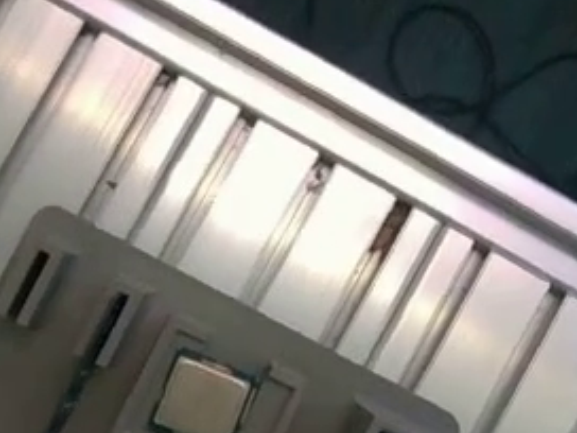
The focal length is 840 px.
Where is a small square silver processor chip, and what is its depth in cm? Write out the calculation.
Pixel: (202, 400)
Edge pixels: (165, 388), (240, 417)
Size in pixels = √((240 - 165)² + (417 - 388)²) = 80 px
Actual size ≈ 3.3 cm
Distance = focal length · actual size / size in pixels = 840 · 3.3 / 80 = 34.6 cm
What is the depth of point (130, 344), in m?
0.359
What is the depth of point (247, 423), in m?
0.354
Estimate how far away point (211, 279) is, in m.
0.372
